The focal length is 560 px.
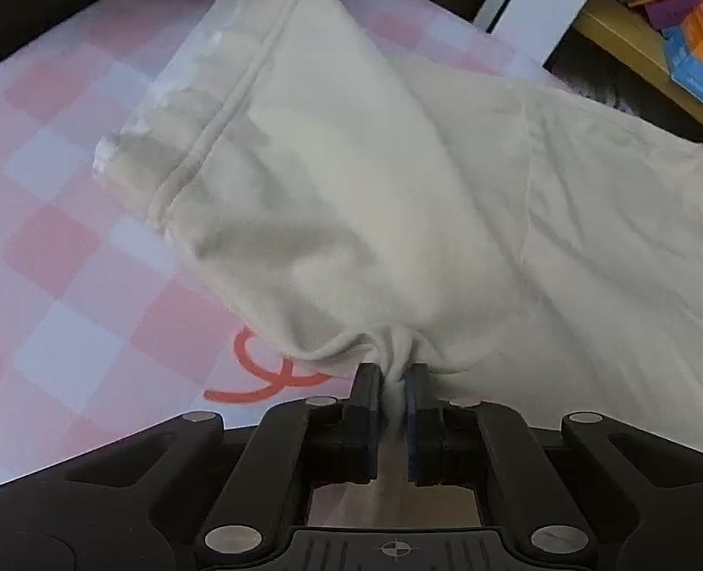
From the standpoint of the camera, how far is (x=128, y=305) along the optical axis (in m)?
0.16

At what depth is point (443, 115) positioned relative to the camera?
250 millimetres

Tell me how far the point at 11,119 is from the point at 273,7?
125 millimetres

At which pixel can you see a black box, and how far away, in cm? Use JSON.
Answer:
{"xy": [47, 4], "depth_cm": 18.9}

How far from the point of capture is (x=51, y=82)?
188 millimetres

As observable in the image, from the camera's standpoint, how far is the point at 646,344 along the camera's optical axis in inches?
8.39

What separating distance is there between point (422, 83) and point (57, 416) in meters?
0.22

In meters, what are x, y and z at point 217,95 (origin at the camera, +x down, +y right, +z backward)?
(-0.072, -0.053, -0.202)

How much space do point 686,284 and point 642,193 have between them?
0.197ft

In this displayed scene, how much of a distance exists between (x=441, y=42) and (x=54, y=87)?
205 millimetres

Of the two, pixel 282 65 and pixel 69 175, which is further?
pixel 282 65

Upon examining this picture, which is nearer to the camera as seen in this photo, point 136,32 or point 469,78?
point 136,32

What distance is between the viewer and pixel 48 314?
5.79 inches

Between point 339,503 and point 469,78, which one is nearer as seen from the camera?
point 339,503

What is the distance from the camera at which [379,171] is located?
19.5cm

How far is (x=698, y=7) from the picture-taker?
278mm

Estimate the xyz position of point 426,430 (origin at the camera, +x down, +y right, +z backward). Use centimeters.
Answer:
(2.8, 1.4, -10.5)

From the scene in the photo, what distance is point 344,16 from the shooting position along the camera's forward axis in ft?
0.74
